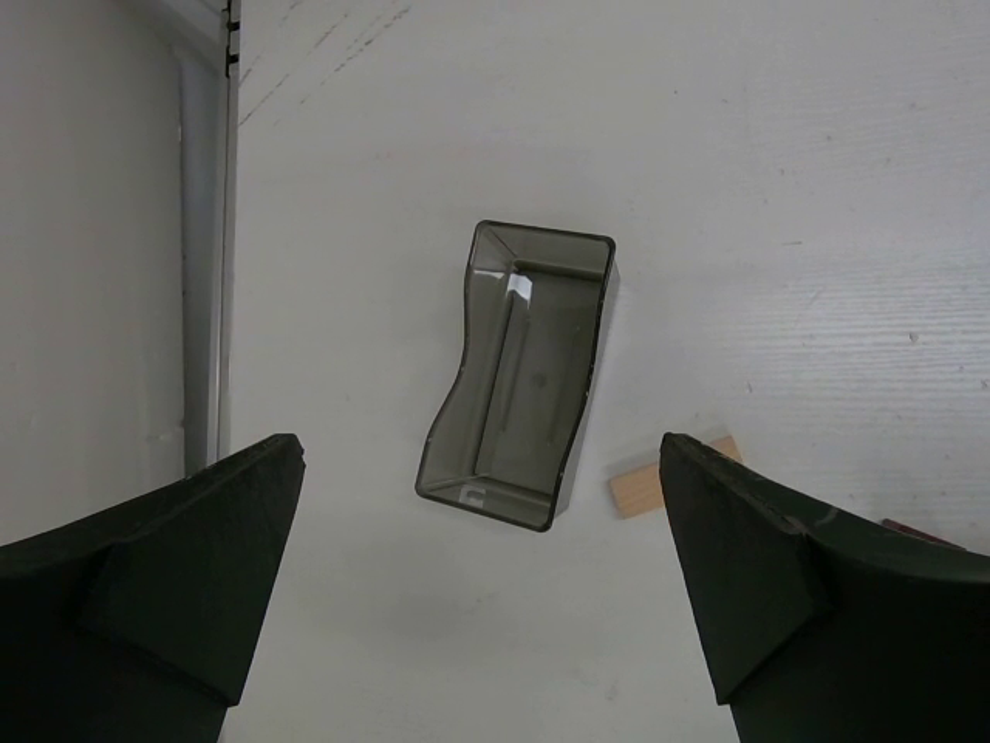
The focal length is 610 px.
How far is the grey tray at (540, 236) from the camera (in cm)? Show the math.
True size ≈ 16.0 cm
Edge pixels: (486, 516), (554, 229)
Size in the image = √((554 - 486)² + (516 - 229)²) = 295 px
Depth = focal length · true size / size in the image = 610 · 16.0 / 295 = 33.1 cm
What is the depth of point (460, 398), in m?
0.364
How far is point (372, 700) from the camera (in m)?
0.404
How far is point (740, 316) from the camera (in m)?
0.356
